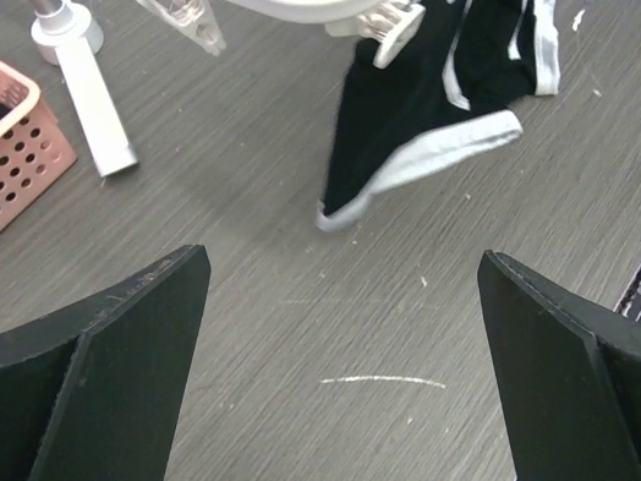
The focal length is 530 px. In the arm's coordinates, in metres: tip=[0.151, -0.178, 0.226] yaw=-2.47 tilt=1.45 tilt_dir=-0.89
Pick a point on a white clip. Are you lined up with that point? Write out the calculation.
White clip: at (187, 15)
Spot straight below the gripper: (355, 414)
Offset right in the image ≈ -0.074 m
Offset up in the image ≈ 0.139 m
Image right, in the arm's axes = (cos(yaw), sin(yaw)) = (cos(-2.47), sin(-2.47)) = (-0.783, -0.622)
Image up, in the arm's axes = (-sin(yaw), cos(yaw)) = (0.622, -0.783)
Move = offset right × image right + offset up × image up = -0.074 × (-0.783, -0.622) + 0.139 × (0.622, -0.783) = (0.144, -0.063) m
Target = tip + move = (0.151, -0.178) + (0.144, -0.063) = (0.295, -0.241) m
Distance to move = √(0.144² + (-0.063)²) = 0.157 m
Lined up (within 0.02 m)? 0.157 ≥ 0.02, so no
